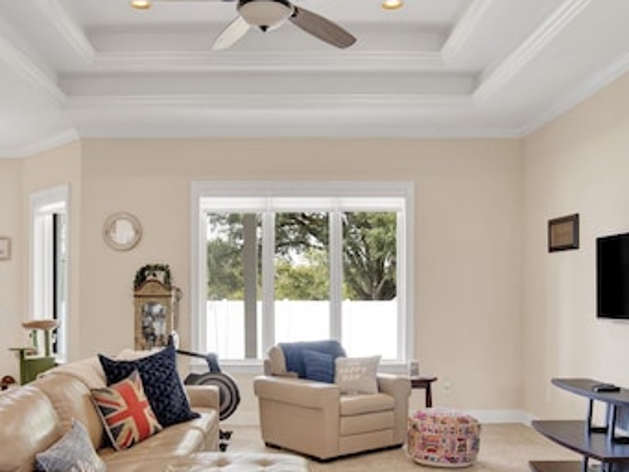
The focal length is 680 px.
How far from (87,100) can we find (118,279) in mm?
1694

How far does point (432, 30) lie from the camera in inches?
226

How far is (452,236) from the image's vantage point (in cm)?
677

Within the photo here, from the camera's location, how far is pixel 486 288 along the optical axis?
6.75m

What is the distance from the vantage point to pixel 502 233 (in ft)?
22.3

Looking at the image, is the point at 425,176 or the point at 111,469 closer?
the point at 111,469

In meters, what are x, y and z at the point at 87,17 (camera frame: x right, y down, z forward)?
(-1.74, -1.66, 5.27)

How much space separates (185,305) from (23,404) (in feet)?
12.3

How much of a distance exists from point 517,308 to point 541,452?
1.69m

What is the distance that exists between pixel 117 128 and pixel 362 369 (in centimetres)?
323

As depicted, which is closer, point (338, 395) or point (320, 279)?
point (338, 395)

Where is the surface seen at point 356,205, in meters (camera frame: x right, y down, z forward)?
(0.41, -0.29, 6.82)

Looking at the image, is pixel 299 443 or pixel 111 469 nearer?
pixel 111 469

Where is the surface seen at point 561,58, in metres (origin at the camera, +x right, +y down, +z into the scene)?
(1.74, -1.25, 5.06)

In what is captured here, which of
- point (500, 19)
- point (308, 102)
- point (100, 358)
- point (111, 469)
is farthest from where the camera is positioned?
point (308, 102)

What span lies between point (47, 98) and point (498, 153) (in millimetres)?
4232

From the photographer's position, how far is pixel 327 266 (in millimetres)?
6820

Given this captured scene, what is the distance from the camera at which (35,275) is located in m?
7.18

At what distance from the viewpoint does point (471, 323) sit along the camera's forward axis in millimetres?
6714

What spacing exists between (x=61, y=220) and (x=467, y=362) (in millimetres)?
4698

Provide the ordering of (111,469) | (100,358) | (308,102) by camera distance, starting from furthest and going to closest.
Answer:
(308,102)
(100,358)
(111,469)

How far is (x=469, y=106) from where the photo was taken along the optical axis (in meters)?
6.18

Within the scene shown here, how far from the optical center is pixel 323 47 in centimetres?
572
